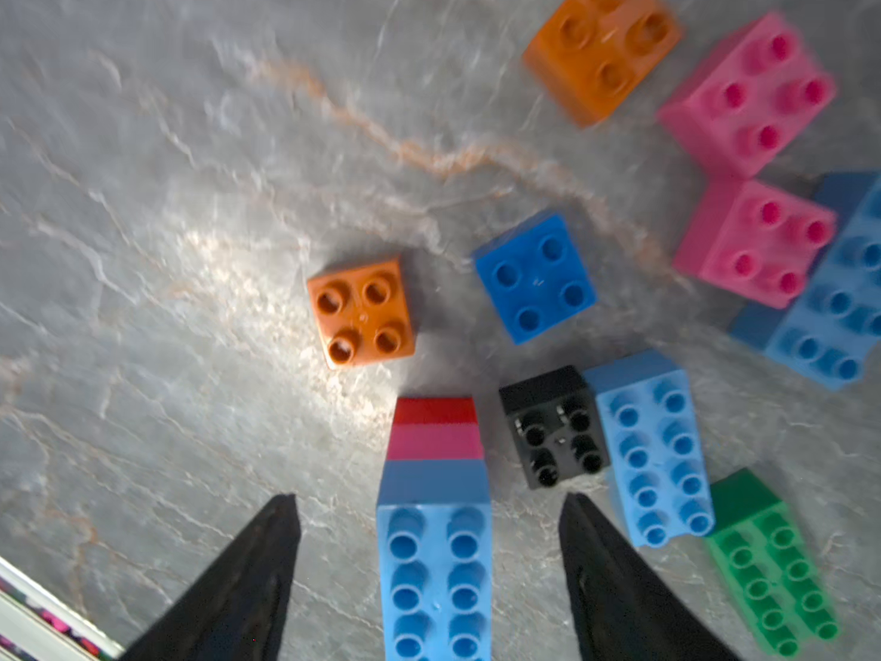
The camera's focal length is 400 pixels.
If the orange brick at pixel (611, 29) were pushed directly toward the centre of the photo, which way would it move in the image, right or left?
left
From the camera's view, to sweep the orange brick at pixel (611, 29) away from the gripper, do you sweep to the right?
yes
